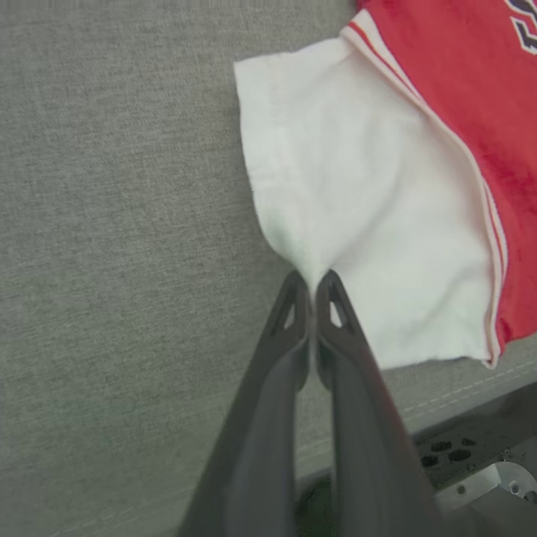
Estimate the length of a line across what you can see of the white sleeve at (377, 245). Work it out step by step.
True size ≈ 13.9 cm
Endpoints: (332, 40), (404, 364)
Size in the image = √((404 − 332)² + (364 − 40)²) = 332 px
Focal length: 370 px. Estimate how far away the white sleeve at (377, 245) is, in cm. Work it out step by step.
Distance = focal length × true size / size in the image = 370 × 13.9 / 332 = 15.5 cm
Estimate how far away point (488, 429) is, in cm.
41.3
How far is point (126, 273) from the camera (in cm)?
12.5
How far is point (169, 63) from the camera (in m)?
0.136
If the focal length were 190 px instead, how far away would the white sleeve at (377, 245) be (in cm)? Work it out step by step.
Distance = focal length × true size / size in the image = 190 × 13.9 / 332 = 8.0 cm
